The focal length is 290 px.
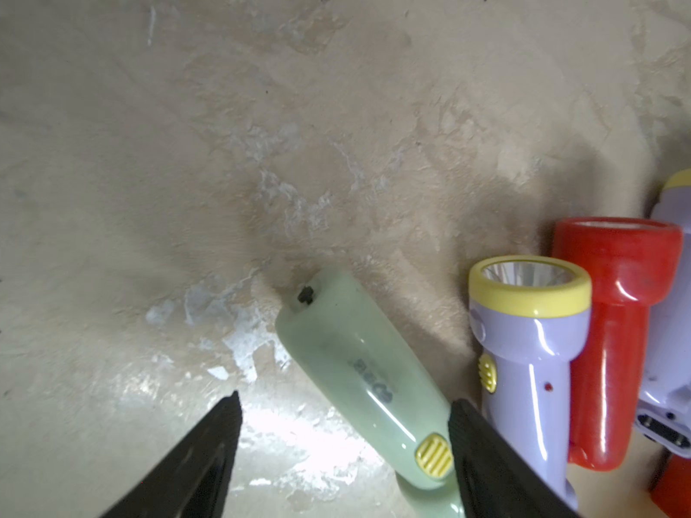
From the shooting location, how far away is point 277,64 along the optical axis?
10.9 cm

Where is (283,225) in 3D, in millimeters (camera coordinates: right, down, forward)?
(-25, -13, 118)

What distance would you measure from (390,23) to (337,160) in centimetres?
5.7

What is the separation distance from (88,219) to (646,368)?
0.874 feet

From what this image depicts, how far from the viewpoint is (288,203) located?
118 millimetres

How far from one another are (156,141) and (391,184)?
91 mm

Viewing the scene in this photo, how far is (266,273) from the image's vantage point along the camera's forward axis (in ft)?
0.393

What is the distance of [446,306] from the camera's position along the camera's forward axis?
14.4 cm

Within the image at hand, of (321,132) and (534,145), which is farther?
(534,145)

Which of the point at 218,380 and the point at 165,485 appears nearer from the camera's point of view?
the point at 165,485

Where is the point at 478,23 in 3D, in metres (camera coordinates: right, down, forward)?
(0.060, -0.098, 0.126)

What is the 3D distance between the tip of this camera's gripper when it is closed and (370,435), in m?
0.019

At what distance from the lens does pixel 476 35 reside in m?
0.127

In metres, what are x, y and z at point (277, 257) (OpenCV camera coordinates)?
(-0.028, -0.001, 0.120)

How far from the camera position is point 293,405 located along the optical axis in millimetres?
131

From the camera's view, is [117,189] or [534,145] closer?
[117,189]

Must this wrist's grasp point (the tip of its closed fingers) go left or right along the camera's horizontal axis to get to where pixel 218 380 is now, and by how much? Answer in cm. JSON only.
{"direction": "left", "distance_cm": 5.3}

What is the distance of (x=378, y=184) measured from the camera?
0.126m

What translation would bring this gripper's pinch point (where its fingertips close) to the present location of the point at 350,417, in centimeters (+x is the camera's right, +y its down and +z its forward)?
(0.0, 0.5, 0.9)

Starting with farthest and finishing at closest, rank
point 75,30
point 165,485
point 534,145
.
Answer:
point 534,145, point 75,30, point 165,485

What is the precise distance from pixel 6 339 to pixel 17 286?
0.018 meters

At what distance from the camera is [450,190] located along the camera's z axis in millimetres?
135

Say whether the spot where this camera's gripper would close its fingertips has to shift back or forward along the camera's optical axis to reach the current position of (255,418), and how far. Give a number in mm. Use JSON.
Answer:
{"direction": "forward", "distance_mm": 31}

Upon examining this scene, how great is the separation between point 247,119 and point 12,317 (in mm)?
103

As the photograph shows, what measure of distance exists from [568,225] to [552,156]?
3.5cm

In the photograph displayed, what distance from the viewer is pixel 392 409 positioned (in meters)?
0.103

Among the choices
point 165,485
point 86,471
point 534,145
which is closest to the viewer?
point 165,485
